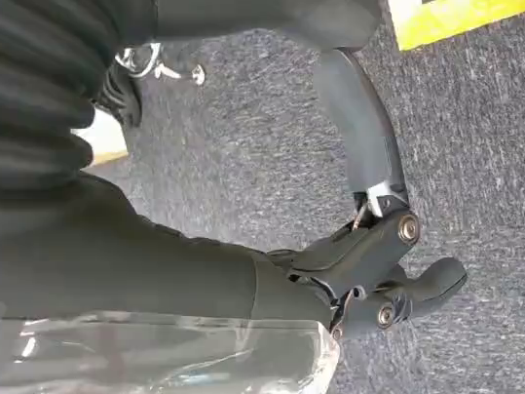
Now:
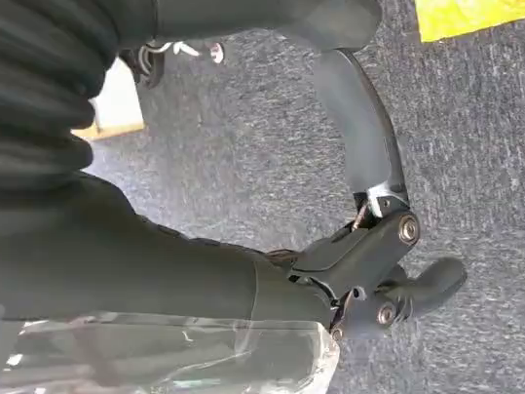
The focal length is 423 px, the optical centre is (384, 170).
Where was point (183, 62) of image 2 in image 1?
[165, 86]
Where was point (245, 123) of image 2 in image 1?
[230, 142]
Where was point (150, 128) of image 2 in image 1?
[134, 154]
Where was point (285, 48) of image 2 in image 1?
[267, 65]
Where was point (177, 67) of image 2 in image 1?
[159, 92]
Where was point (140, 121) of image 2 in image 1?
[124, 149]
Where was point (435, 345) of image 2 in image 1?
[433, 352]
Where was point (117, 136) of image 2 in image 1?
[101, 164]
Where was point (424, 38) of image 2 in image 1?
[401, 47]
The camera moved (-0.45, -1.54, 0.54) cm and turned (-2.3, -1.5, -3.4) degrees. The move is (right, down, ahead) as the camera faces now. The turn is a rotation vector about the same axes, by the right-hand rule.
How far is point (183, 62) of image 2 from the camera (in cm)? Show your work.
Same point in image 1: (165, 86)
Lens distortion: small
Without the rotation = (165, 86) rotated by (2.3, 1.5, 3.4) degrees = (183, 57)
Shift in y = 57 − 62 = -5 px, too small to triangulate
Estimated depth ≈ 113.7 cm
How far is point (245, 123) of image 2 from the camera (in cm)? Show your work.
Same point in image 1: (230, 142)
Lens distortion: small
Without the rotation = (230, 142) rotated by (2.3, 1.5, 3.4) degrees = (244, 117)
Shift in y = 117 − 123 = -6 px, too small to triangulate
Estimated depth ≈ 102.6 cm
